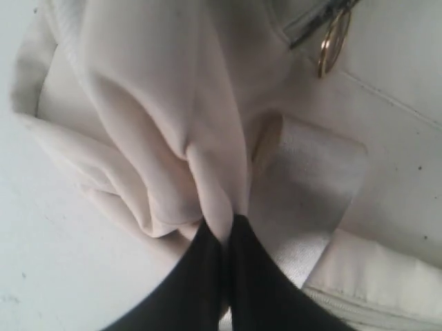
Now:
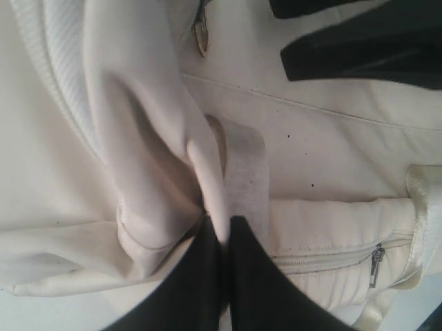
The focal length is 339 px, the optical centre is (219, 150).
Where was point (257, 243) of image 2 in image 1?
on the gripper
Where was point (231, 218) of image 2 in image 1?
on the gripper
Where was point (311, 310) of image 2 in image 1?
on the gripper
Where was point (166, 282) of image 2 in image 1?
on the gripper
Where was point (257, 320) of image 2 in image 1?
on the gripper
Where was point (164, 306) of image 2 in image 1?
on the gripper
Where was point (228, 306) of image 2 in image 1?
on the gripper
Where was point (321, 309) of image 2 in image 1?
on the gripper
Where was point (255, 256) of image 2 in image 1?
on the gripper
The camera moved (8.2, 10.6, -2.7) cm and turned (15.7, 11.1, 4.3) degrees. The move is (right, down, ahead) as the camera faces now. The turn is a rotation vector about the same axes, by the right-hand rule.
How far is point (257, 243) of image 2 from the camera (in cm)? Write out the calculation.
Match in image 1: it moves with the camera, so can't triangulate
Estimated depth ≈ 9.3 cm
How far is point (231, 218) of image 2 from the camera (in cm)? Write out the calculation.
Match in image 1: it moves with the camera, so can't triangulate
Estimated depth ≈ 11.1 cm
